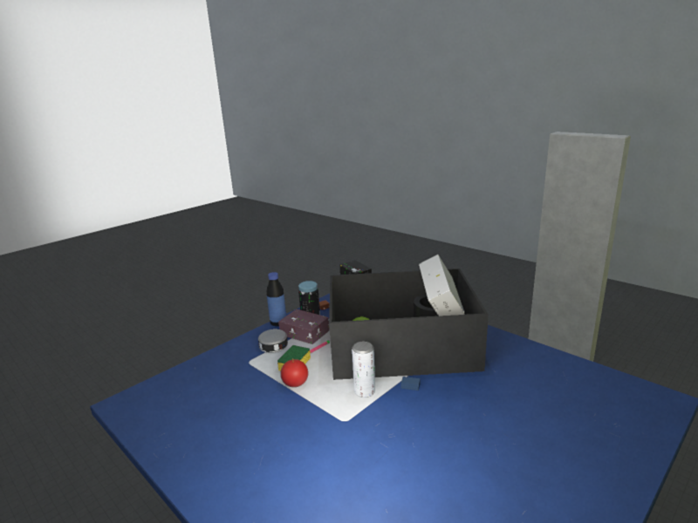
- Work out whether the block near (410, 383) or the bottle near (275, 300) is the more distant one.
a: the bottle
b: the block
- a
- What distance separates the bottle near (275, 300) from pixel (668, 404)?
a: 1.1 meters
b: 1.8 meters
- a
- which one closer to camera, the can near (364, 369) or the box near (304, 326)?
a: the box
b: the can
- b
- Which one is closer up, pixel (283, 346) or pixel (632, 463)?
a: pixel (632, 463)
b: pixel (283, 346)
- a
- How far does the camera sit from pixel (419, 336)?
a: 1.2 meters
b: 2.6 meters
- a
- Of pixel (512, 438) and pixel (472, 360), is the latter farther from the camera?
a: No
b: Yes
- b
